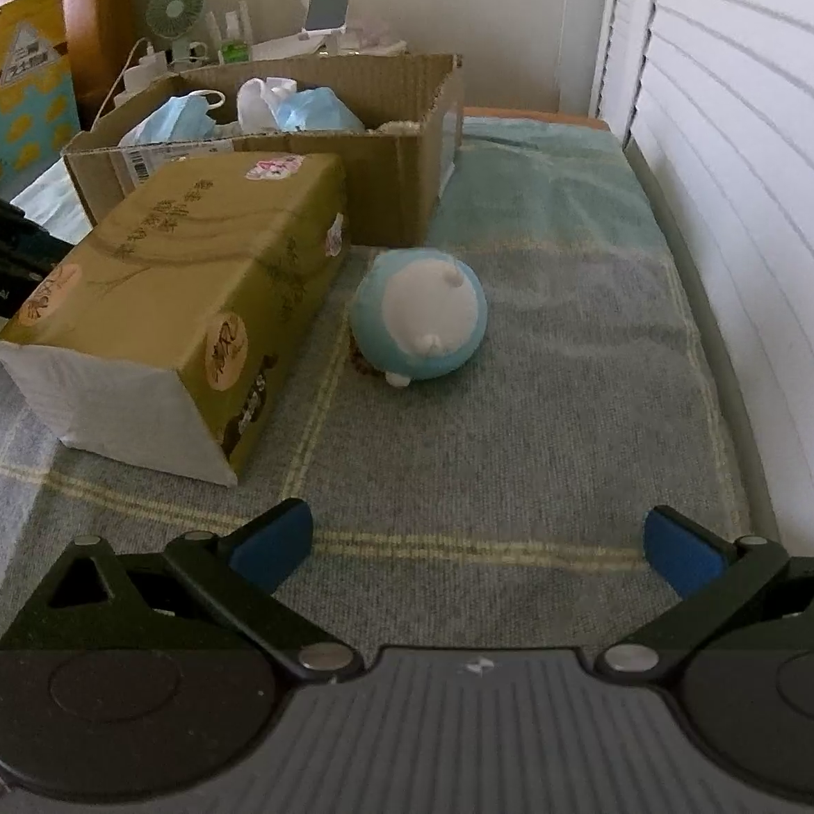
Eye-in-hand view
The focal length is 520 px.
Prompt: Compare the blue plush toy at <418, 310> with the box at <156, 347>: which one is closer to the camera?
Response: The box.

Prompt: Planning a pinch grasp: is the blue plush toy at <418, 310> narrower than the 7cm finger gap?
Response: Yes.

